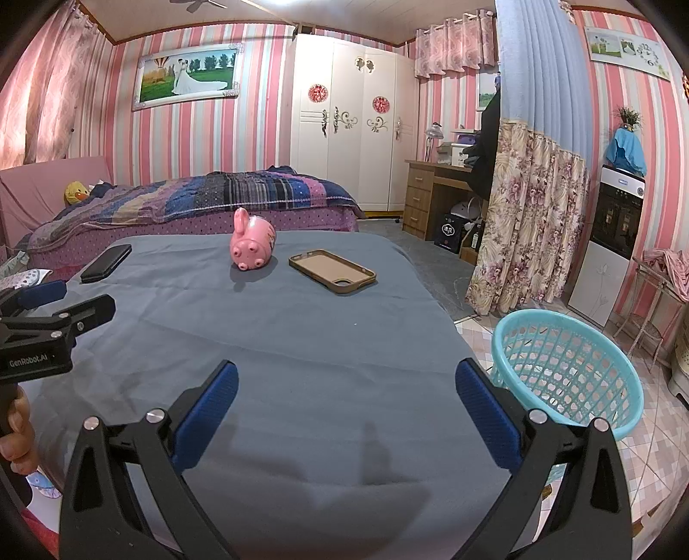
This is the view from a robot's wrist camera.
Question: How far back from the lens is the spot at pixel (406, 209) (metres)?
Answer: The depth is 2.573 metres.

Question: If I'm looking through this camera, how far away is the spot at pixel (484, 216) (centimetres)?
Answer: That's 174.3 centimetres.

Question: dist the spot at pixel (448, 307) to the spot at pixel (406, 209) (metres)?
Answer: Around 1.534 metres, point to point.

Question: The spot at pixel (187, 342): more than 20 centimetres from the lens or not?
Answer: yes

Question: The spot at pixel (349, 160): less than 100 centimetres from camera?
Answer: no

